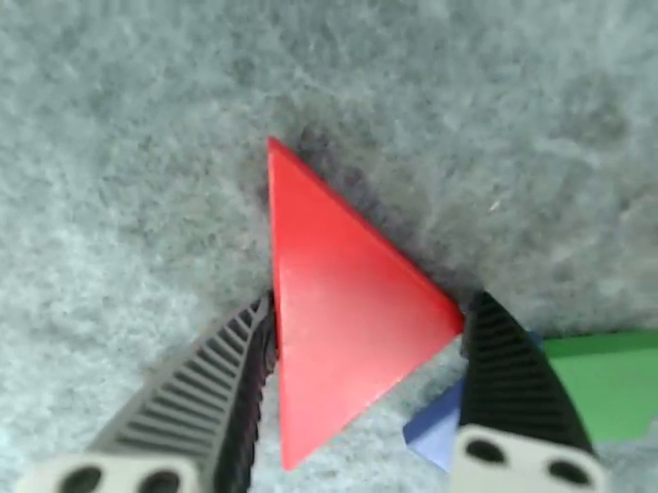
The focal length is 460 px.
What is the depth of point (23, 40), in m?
0.09
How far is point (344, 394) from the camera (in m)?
0.12
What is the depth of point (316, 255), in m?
0.10
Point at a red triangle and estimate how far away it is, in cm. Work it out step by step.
Pixel: (364, 318)
Edges: (277, 303), (444, 295)
Size in pixels = √((444 - 277)² + (303 - 295)²) = 167 px
Actual size ≈ 4.1 cm
Distance from the camera = focal length · actual size / size in pixels = 460 · 4.1 / 167 = 11.3 cm
